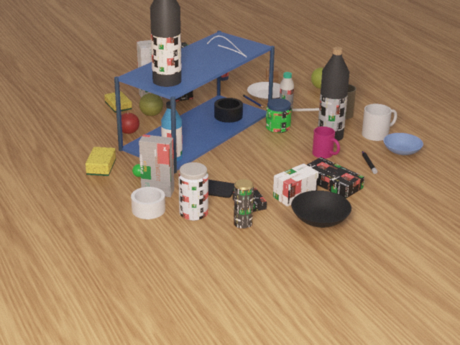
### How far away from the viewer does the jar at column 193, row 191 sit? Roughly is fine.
2.2 m

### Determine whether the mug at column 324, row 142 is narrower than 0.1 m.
yes

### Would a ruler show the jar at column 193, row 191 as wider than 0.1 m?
no

